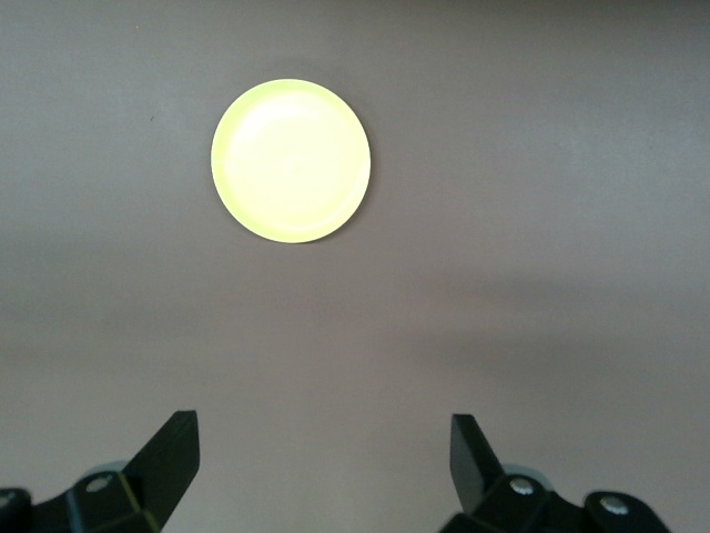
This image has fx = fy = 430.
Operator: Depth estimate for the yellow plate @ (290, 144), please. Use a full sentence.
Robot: The distance from the camera to the yellow plate @ (290, 144) is 0.507 metres.
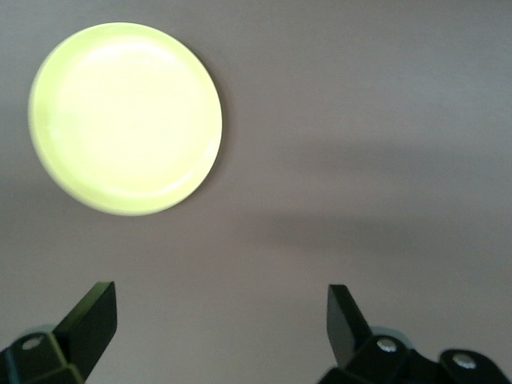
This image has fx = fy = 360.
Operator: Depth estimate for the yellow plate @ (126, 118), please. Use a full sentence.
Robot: The distance from the camera to the yellow plate @ (126, 118) is 0.361 metres.
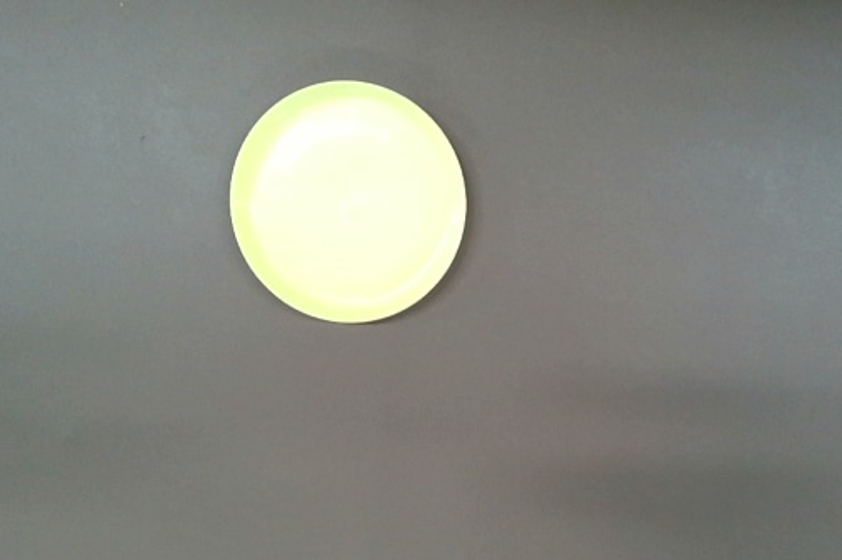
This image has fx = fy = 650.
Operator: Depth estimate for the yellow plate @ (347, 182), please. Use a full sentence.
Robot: The distance from the camera to the yellow plate @ (347, 182) is 0.515 metres.
